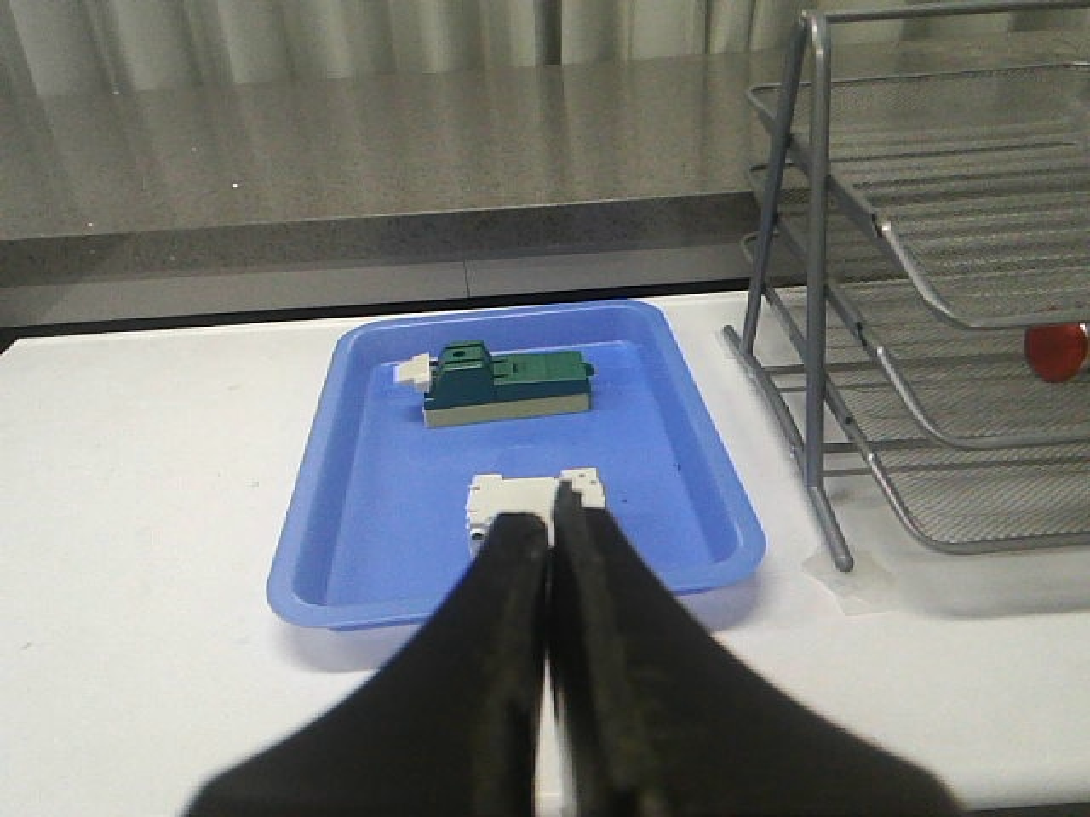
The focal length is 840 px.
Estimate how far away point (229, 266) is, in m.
0.714
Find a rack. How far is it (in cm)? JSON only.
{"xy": [925, 196], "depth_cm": 50.5}
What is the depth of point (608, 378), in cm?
62.8
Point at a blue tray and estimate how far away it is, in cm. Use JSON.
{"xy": [372, 552], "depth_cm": 48.3}
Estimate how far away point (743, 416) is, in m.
0.581
